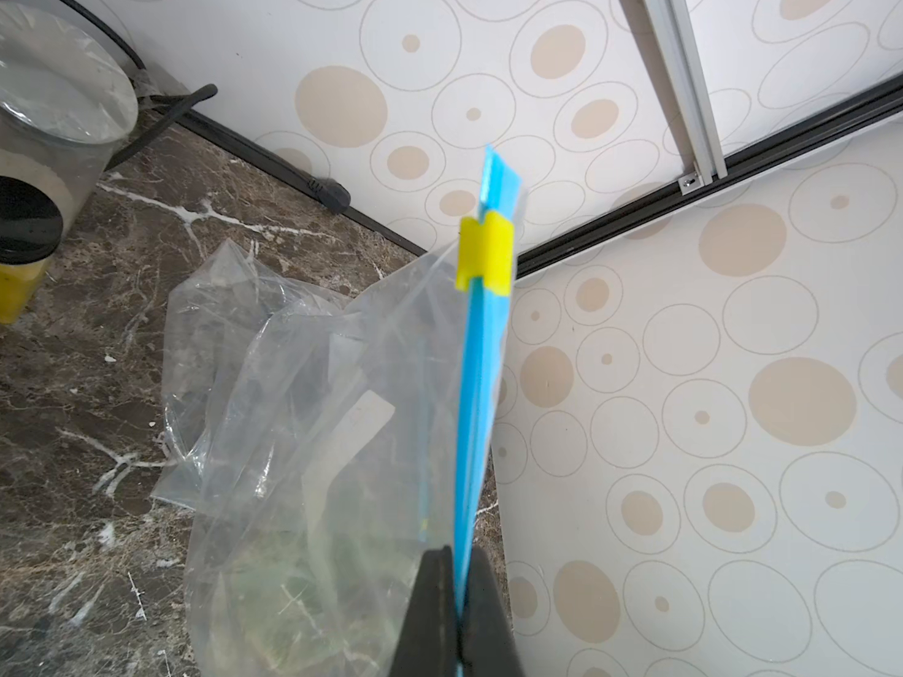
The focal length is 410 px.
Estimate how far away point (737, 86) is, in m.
0.51
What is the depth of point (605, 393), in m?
0.68
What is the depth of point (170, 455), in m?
0.34
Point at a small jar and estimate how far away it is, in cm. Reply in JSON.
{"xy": [42, 97], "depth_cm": 20.4}
